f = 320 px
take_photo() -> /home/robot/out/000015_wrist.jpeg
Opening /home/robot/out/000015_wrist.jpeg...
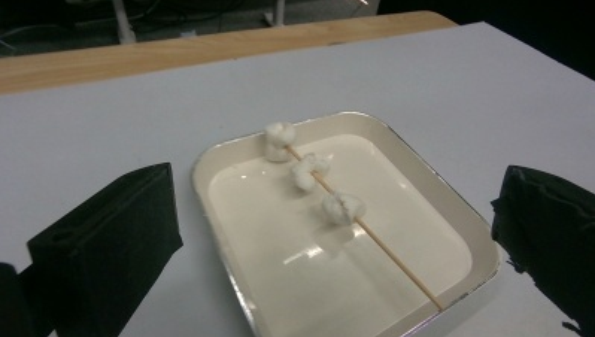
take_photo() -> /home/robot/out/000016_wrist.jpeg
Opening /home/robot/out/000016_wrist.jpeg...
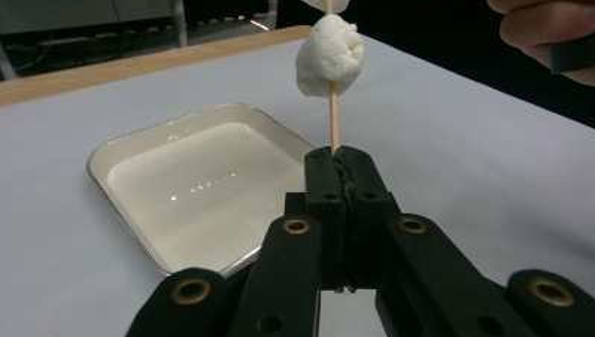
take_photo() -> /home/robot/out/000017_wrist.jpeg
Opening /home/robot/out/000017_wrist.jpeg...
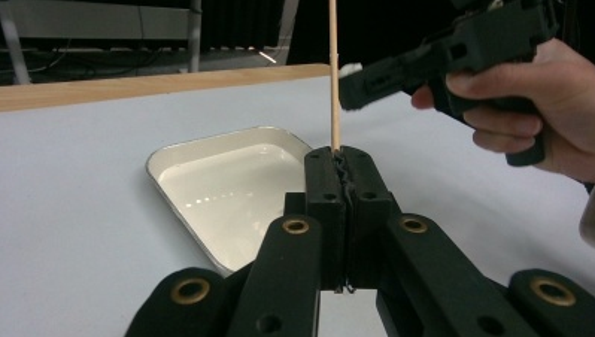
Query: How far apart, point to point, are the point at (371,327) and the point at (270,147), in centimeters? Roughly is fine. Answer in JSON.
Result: {"estimate_cm": 20}
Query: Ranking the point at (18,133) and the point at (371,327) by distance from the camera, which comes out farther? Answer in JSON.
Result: {"estimate": "point at (18,133)"}
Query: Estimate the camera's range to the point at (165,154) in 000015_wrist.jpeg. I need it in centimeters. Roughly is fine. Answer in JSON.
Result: {"estimate_cm": 23}
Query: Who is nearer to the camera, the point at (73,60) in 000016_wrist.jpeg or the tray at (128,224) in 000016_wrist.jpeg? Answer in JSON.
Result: {"estimate": "tray at (128,224) in 000016_wrist.jpeg"}
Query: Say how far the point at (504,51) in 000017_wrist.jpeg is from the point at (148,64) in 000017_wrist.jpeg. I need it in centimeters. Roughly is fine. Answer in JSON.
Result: {"estimate_cm": 206}
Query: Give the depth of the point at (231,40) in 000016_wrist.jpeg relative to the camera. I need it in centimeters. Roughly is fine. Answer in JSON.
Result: {"estimate_cm": 54}
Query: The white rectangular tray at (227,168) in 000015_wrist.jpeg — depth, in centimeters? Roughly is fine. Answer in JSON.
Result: {"estimate_cm": 22}
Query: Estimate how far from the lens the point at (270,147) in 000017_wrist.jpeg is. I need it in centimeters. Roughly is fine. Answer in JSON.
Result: {"estimate_cm": 34}
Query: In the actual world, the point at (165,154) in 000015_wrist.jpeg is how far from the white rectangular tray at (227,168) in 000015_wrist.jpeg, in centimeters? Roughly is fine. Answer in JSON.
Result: {"estimate_cm": 5}
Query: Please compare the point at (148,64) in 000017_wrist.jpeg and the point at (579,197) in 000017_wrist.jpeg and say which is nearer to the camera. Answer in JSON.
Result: {"estimate": "point at (579,197) in 000017_wrist.jpeg"}
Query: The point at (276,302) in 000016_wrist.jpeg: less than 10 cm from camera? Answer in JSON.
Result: {"estimate": true}
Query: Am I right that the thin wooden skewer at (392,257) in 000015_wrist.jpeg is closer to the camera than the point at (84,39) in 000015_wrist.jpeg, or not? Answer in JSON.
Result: {"estimate": true}
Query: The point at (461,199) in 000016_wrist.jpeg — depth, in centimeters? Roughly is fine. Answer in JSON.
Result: {"estimate_cm": 28}
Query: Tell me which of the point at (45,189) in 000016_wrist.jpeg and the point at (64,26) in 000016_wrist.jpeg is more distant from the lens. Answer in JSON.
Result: {"estimate": "point at (64,26) in 000016_wrist.jpeg"}
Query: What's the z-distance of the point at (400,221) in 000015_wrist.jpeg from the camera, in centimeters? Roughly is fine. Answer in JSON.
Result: {"estimate_cm": 21}
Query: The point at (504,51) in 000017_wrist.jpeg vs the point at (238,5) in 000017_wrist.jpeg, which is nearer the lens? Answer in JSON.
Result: {"estimate": "point at (504,51) in 000017_wrist.jpeg"}
